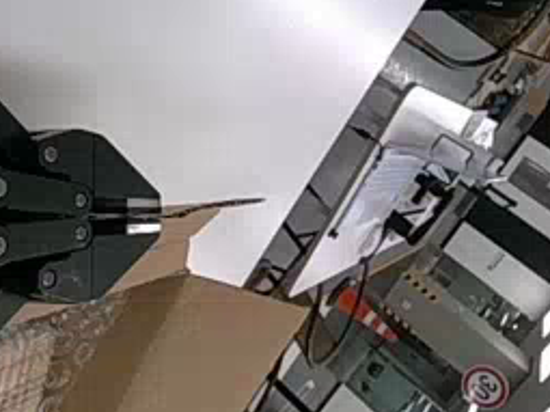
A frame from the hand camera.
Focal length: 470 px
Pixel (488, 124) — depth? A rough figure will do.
The depth is 1.7 m.
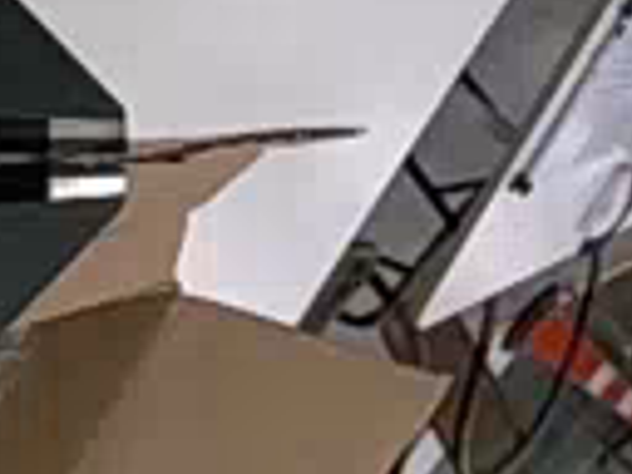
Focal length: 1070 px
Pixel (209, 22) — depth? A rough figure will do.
The depth is 0.4 m.
